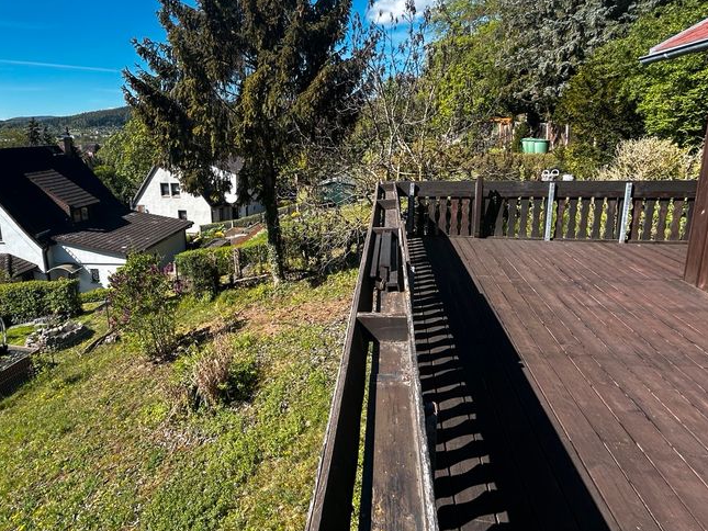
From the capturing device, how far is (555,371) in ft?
11.1

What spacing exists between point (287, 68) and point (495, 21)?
16.1 meters

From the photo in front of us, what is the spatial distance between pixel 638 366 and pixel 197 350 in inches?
297

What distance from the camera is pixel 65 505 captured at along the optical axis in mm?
5161

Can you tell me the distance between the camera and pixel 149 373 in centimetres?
846

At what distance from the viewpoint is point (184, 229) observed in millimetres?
22659

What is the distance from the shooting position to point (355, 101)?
10.7m

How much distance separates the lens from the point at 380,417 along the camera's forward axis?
193cm

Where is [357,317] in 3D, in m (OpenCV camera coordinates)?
(0.00, 0.25, 2.33)

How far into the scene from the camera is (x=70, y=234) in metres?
19.0

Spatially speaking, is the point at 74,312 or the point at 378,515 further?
the point at 74,312

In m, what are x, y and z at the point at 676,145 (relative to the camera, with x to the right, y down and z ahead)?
(8.63, -3.39, 13.06)

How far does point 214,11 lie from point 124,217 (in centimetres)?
1592

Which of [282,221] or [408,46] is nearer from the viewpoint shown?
[408,46]

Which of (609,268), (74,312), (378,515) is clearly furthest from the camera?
(74,312)

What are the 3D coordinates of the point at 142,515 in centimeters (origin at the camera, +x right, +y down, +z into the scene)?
(-229, 264, 476)

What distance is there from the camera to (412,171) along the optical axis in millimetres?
11562

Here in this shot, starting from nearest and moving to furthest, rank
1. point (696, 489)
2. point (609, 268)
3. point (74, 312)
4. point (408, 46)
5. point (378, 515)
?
point (378, 515) < point (696, 489) < point (609, 268) < point (408, 46) < point (74, 312)

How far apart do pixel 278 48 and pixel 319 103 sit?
5.47 ft

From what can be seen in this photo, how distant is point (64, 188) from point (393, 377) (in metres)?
24.4

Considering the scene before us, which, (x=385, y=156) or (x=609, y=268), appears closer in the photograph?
(x=609, y=268)

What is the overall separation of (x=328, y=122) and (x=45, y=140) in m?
65.3

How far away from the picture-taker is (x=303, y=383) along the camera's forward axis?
6.48 meters
